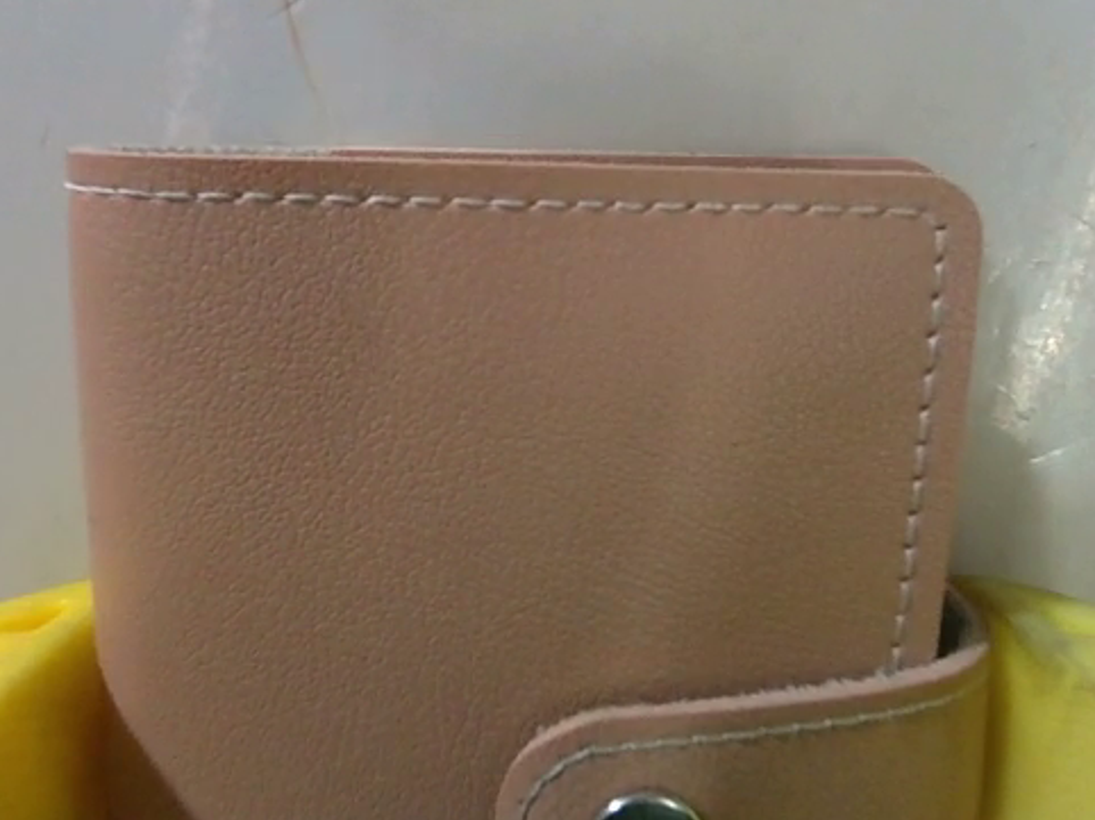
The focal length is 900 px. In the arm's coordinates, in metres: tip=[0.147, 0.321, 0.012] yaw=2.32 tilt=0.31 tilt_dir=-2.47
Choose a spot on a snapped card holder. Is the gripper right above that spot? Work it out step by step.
Snapped card holder: at (496, 462)
Spot straight below the gripper: (549, 621)
Offset right in the picture ≈ -0.005 m
Offset up in the picture ≈ 0.027 m
Picture right, in the arm's axes = (cos(yaw), sin(yaw)) = (cos(2.32), sin(2.32)) = (-0.681, 0.732)
Picture up, in the arm's axes = (-sin(yaw), cos(yaw)) = (-0.732, -0.681)
Move = offset right × picture right + offset up × picture up = -0.005 × (-0.681, 0.732) + 0.027 × (-0.732, -0.681) = (-0.016, -0.022) m
Target = tip + move = (0.147, 0.321) + (-0.016, -0.022) = (0.131, 0.299) m
Distance to move = √((-0.016)² + (-0.022)²) = 0.027 m
Lined up (within 0.02 m)? 0.027 ≥ 0.02, so no
